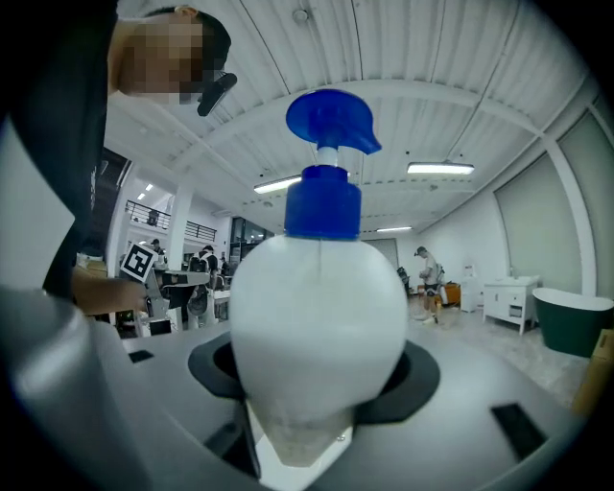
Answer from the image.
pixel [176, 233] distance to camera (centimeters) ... 175.3
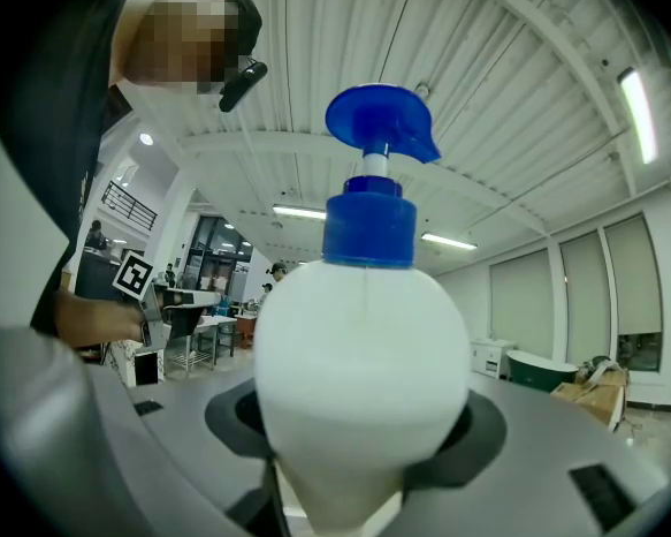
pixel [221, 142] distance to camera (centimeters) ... 150.1
